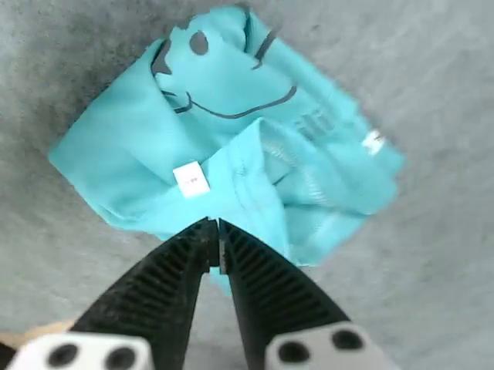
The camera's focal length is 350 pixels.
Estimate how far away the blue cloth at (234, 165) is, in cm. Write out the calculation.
Actual size ≈ 16.8 cm
Edges: (134, 62), (324, 257)
Size in pixels = √((324 - 134)² + (257 - 62)²) = 272 px
Distance = focal length · actual size / size in pixels = 350 · 16.8 / 272 = 21.6 cm
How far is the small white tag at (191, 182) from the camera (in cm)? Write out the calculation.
Actual size ≈ 1.9 cm
Edges: (185, 165), (196, 194)
Size in pixels = √((196 - 185)² + (194 - 165)²) = 31 px
Distance = focal length · actual size / size in pixels = 350 · 1.9 / 31 = 21.5 cm
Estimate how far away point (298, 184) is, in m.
0.217
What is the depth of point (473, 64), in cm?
21.3
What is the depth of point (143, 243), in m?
0.242
